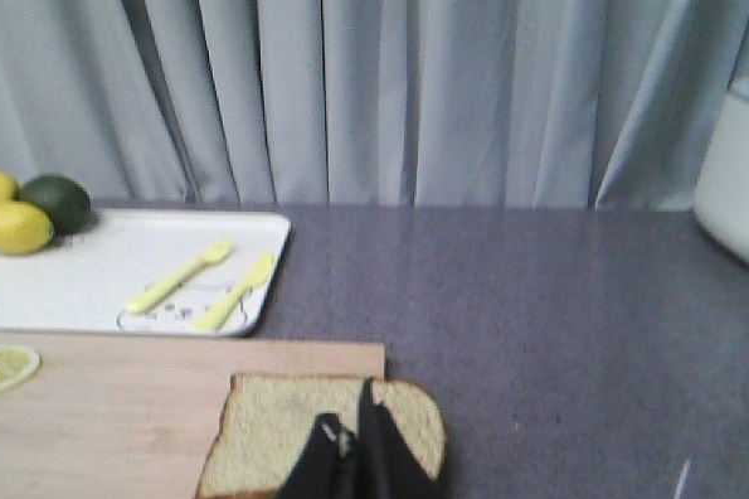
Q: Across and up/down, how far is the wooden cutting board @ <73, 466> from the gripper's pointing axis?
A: Left 17 centimeters, down 17 centimeters.
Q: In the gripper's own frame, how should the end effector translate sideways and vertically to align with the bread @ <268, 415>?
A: Left 5 centimeters, down 14 centimeters.
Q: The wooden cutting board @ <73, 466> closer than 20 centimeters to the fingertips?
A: No.
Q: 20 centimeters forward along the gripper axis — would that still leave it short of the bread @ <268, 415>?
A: Yes.
